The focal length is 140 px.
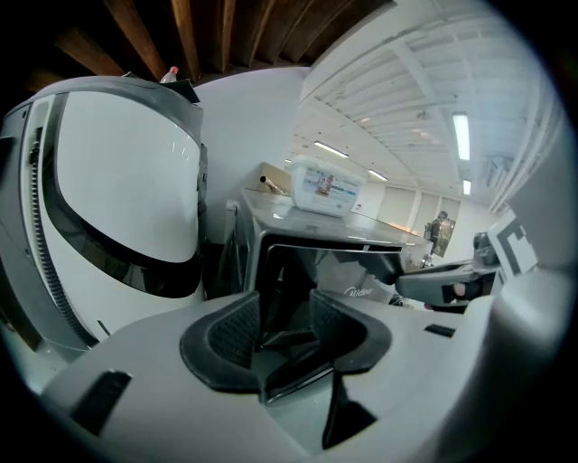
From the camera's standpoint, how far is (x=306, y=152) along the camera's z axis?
4026 mm

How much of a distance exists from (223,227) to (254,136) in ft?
3.354

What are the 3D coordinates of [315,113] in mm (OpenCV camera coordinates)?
(542, -2189, 2124)

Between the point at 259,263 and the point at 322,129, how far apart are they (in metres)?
3.618

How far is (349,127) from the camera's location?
232.6 centimetres

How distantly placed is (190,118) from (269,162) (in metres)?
1.294

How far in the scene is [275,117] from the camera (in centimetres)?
123.0

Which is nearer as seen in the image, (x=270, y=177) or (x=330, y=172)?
(x=330, y=172)

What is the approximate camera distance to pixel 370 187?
5371 mm

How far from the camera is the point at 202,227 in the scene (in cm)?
105.2

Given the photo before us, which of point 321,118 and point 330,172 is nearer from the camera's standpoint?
point 330,172

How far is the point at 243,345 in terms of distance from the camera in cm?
7.8

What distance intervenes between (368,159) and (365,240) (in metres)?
4.740

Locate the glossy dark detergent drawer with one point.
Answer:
(361, 288)

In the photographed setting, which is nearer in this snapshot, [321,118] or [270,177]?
[270,177]

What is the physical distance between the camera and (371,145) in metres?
2.743

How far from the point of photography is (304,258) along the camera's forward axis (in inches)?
4.66

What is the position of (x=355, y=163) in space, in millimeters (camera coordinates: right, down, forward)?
(2365, -2251, 4188)
